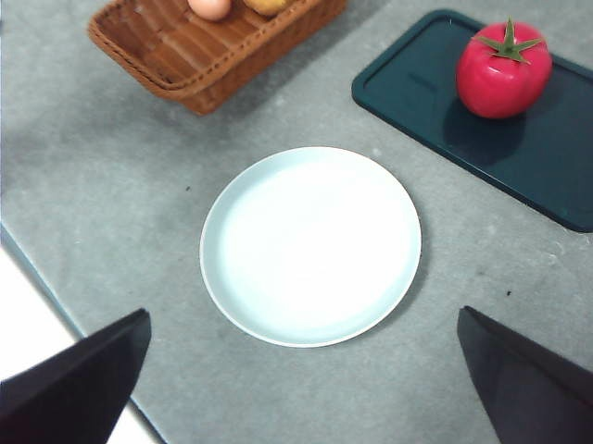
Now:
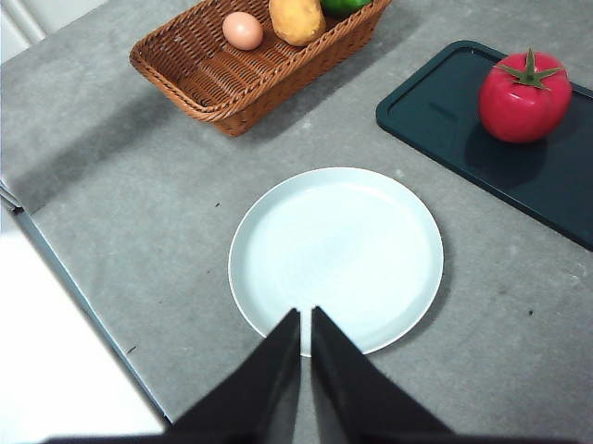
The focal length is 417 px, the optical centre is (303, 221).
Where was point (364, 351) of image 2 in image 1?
[343, 337]
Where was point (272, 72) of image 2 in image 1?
[241, 45]
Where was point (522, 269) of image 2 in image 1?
[499, 249]
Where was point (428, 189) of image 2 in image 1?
[406, 168]
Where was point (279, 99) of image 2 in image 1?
[250, 74]
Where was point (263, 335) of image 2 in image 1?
[237, 324]
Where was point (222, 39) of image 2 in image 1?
[188, 9]
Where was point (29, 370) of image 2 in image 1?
out of view
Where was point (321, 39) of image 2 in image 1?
[292, 8]
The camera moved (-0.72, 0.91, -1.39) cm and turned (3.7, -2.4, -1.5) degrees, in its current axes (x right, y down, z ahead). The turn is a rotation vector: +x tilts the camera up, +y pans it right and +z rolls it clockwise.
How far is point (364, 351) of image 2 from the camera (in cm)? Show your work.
In image 1: (343, 337)
Lens distortion: small
Corrected for the turn = (343, 337) rotated by (-3.7, 2.4, 1.5) degrees = (358, 369)
Shift in y = 369 - 351 = 18 px
Pixels from centre = 369 - 221 = 148 px
Depth = (focal length × move down - pixels from centre × move ahead) / shift = (417 × 0.91 - 148 × (-1.39)) / 18 = (379.47 - (-205.72)) / 18 = 585.19 / 18 = 32.5 cm
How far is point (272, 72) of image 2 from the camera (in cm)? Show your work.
In image 1: (241, 45)
Lens distortion: small
Corrected for the turn = (241, 45) rotated by (-3.7, 2.4, 1.5) degrees = (264, 75)
Shift in x = 264 - 272 = -8 px, too small to triangulate
Depth by eye ≈ 43.1 cm
